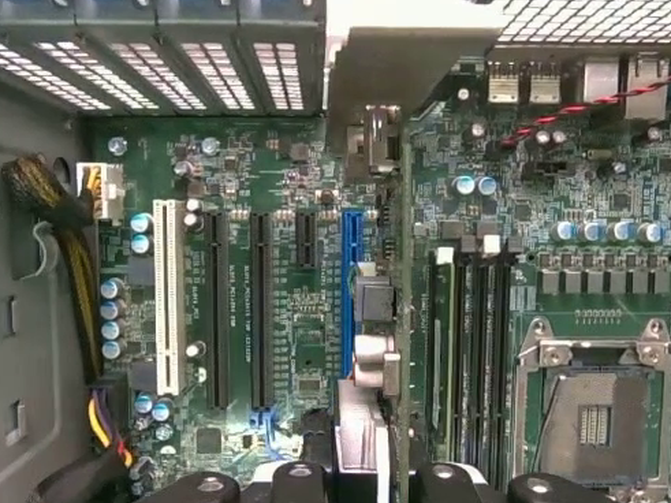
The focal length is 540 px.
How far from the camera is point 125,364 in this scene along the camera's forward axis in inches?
9.64

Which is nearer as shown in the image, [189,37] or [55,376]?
[189,37]

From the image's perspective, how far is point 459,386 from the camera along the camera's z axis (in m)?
0.248

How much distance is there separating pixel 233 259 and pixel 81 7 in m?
0.130

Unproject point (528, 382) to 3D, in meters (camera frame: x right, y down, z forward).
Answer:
(0.090, 0.061, 0.250)

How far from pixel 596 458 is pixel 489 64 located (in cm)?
18.8

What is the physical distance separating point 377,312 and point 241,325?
13.2 cm

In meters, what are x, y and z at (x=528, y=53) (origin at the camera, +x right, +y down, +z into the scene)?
(0.077, -0.079, 0.218)

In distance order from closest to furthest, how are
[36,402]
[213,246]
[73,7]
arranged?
1. [73,7]
2. [36,402]
3. [213,246]

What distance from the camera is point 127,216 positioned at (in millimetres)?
244

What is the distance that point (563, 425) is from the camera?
0.251 metres

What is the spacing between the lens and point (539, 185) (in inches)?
9.77

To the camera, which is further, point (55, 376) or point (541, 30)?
point (55, 376)

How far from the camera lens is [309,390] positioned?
0.815 ft

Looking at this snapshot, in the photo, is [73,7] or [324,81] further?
[324,81]

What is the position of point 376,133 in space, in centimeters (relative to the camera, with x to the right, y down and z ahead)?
(0.9, -2.5, 11.7)

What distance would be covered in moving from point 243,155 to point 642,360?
20.7cm

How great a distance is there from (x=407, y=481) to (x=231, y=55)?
12.5 cm

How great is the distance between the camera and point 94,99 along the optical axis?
0.212 m

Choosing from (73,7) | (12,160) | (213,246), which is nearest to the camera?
(73,7)

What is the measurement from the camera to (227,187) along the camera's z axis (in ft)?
0.802

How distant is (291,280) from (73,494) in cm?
12.0

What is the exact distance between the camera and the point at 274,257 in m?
0.246
